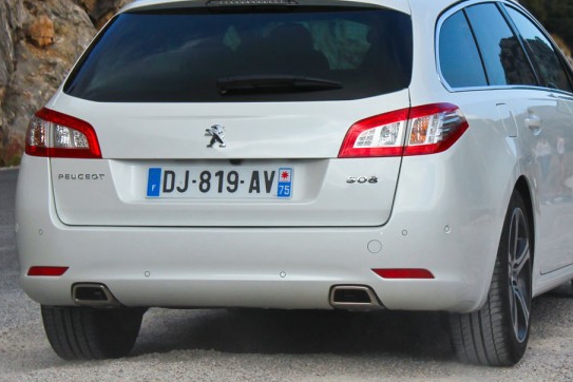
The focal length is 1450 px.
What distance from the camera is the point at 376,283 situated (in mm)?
5537

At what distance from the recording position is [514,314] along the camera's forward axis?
6110 millimetres

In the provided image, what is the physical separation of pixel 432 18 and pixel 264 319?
218 cm

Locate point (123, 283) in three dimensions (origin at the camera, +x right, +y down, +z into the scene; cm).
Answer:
(-64, 36, 576)

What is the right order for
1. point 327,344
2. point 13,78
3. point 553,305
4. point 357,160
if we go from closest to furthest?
point 357,160 → point 327,344 → point 553,305 → point 13,78

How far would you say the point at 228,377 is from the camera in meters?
5.83

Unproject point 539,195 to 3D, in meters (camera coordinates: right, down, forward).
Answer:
(1.15, 0.02, 6.54)

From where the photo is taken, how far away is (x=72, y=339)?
6301mm

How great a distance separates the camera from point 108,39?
619cm

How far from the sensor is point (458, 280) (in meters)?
5.59

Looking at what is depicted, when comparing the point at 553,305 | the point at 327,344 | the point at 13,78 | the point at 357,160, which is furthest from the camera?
the point at 13,78

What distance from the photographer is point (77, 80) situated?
6.09 m

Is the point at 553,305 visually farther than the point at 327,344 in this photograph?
Yes

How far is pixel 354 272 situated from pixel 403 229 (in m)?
0.25

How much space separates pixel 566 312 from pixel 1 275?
3.76m

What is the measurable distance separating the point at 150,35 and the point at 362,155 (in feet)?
3.74

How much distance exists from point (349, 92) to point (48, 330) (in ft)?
5.72

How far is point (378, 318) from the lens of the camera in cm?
765

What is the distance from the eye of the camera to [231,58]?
589cm

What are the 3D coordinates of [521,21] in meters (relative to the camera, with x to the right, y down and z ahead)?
(1.25, -0.90, 7.60)

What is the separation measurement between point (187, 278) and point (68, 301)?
558 mm

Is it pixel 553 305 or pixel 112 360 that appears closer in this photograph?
pixel 112 360

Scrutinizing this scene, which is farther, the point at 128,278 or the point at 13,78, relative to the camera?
the point at 13,78
